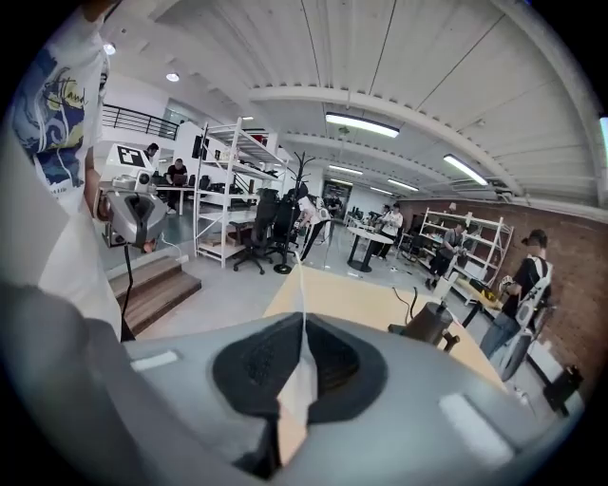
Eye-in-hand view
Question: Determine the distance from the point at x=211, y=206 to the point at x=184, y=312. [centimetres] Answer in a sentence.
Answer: The Euclidean distance from the point at x=211, y=206 to the point at x=184, y=312 measures 483.4 centimetres.

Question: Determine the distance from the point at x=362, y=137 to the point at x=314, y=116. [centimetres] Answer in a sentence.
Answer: The Euclidean distance from the point at x=362, y=137 to the point at x=314, y=116 measures 119.8 centimetres.

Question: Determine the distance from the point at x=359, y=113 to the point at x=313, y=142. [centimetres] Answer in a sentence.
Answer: The Euclidean distance from the point at x=359, y=113 to the point at x=313, y=142 measures 172.0 centimetres.

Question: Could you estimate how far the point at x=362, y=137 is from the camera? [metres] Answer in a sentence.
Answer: In camera coordinates, the point at x=362, y=137 has a depth of 2.745 metres.

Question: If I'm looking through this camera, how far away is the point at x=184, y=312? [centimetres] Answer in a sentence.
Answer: The depth of the point at x=184, y=312 is 102.6 centimetres.

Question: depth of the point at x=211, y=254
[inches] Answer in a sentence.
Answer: The distance between the lens and the point at x=211, y=254 is 76.1 inches.

